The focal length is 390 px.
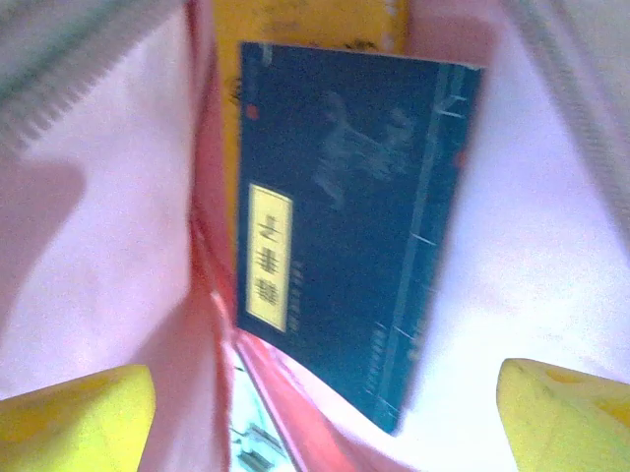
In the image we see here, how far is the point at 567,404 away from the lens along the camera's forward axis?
6.8 centimetres

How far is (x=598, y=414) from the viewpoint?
6.4cm

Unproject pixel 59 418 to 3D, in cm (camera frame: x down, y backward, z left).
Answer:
(3.1, -6.7, 4.5)

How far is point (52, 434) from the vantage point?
0.205ft

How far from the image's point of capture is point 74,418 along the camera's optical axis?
0.067 meters

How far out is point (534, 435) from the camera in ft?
0.258

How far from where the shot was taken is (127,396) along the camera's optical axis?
0.271 feet

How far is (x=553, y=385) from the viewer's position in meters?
0.074

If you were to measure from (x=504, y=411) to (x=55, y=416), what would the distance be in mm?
93

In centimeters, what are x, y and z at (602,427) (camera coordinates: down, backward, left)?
(2.9, -6.1, -4.5)

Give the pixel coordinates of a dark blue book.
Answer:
[344, 227]

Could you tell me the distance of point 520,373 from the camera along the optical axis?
8.3cm
